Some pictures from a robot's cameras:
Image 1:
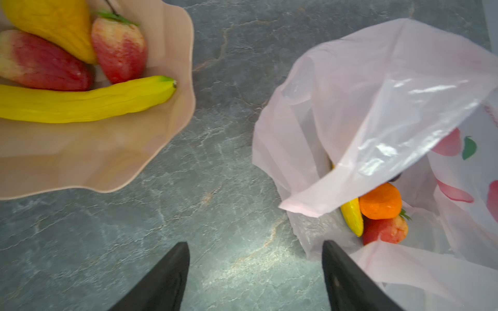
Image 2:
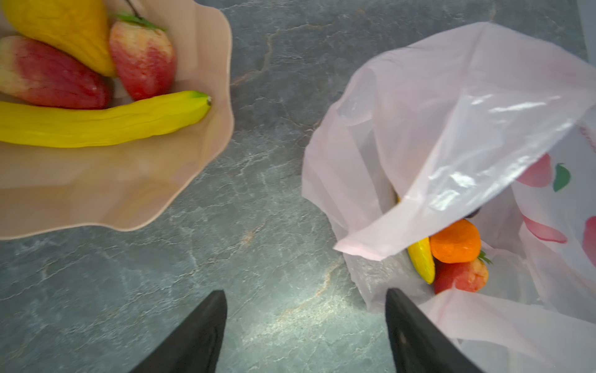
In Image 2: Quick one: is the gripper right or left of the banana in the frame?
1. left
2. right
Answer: 1
